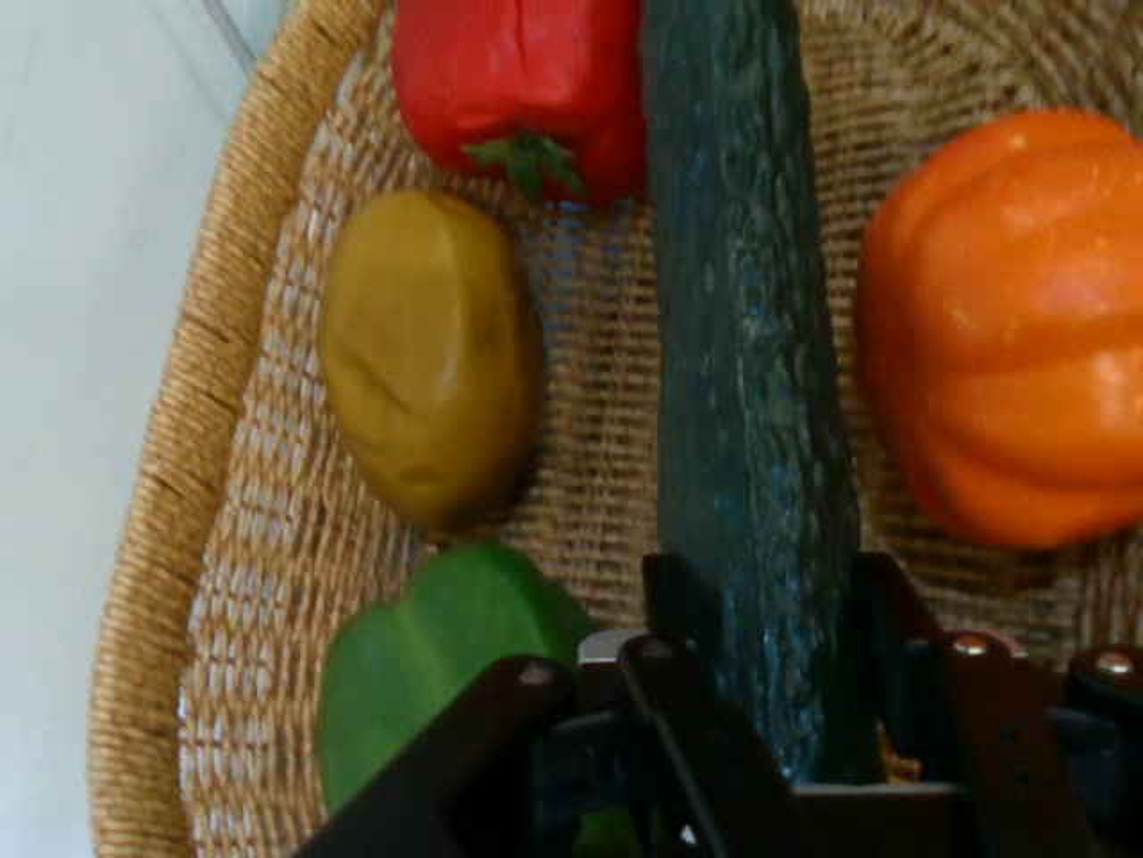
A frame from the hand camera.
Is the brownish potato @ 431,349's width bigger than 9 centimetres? No
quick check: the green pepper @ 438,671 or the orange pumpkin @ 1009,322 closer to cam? The orange pumpkin
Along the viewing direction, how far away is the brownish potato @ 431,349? 26.6 centimetres
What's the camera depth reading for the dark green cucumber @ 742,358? 17.6 centimetres
